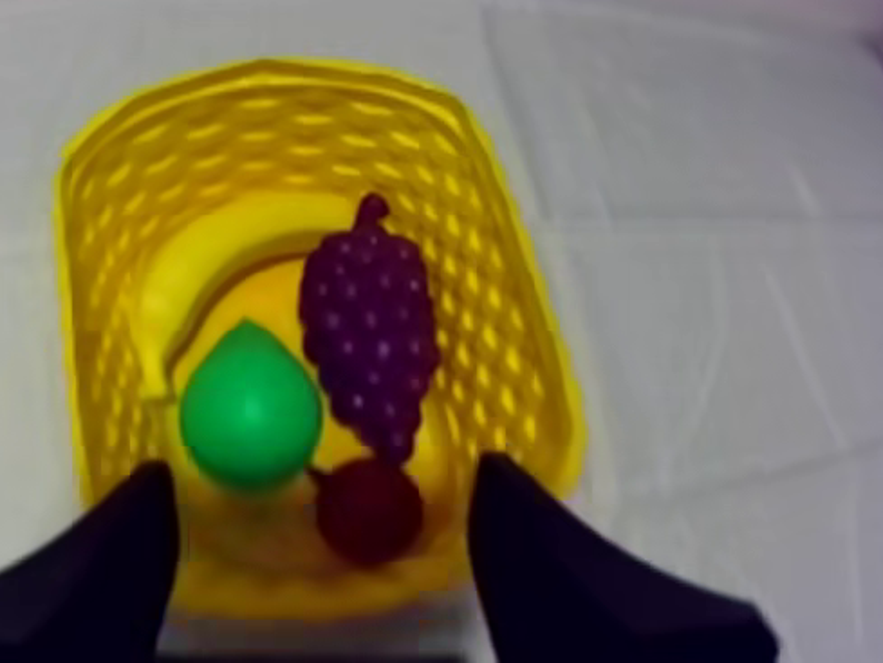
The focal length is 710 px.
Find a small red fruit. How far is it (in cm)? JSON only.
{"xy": [371, 508], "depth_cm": 27.4}
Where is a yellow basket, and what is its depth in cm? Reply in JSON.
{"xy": [94, 309], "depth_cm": 25.2}
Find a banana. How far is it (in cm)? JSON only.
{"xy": [199, 284], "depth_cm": 31.4}
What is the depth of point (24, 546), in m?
0.291
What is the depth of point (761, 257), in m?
0.410
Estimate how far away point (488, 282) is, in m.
0.304
